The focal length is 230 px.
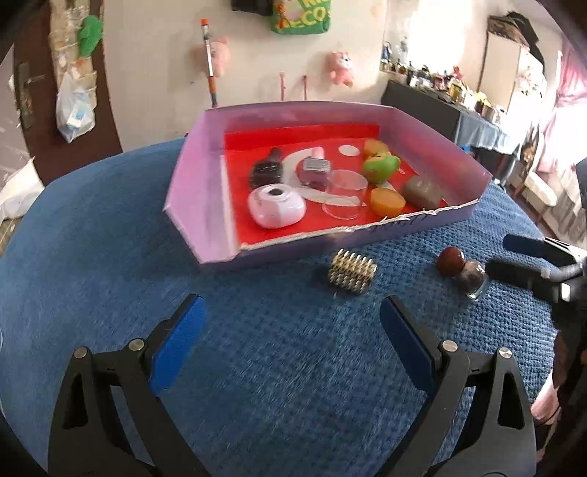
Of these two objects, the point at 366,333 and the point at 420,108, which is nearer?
the point at 366,333

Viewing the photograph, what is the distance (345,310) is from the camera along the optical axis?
14.6 centimetres

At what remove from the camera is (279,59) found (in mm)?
1003

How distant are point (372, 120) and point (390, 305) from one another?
332mm

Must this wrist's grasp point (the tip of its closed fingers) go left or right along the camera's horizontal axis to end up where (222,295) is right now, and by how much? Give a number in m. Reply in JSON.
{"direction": "left", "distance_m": 0.048}

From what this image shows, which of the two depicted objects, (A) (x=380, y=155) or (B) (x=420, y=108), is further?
(B) (x=420, y=108)

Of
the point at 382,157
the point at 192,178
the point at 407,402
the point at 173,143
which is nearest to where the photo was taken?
the point at 407,402

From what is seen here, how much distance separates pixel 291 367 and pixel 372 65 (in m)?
1.666

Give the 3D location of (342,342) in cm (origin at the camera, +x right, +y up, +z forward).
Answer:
(3.2, -6.9, 13.0)

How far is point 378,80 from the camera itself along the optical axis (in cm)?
122.1

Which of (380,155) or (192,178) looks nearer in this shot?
(192,178)

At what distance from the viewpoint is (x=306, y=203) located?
22.3 cm

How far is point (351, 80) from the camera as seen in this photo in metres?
1.129

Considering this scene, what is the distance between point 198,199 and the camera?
0.183 meters

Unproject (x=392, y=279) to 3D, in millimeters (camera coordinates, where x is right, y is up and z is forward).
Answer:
(79, -35, 165)

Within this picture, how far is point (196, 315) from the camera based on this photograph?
98 millimetres

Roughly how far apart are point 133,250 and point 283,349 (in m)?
0.158

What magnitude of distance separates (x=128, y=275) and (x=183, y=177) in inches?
3.80

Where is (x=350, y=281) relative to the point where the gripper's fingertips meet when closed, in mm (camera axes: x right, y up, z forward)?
(40, 3, 17)

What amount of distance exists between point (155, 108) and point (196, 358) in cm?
140.4

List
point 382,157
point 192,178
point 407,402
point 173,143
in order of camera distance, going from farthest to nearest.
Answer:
point 173,143 > point 382,157 > point 192,178 > point 407,402

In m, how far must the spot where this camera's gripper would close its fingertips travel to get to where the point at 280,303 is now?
0.023

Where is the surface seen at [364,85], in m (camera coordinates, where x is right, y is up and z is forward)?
(0.495, 1.006, 1.233)

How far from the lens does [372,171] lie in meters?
0.241

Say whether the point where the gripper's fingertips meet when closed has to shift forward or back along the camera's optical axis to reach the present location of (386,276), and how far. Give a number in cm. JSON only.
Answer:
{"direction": "forward", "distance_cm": 3.5}

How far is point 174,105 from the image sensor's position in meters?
1.031

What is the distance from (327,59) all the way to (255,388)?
59.26 inches
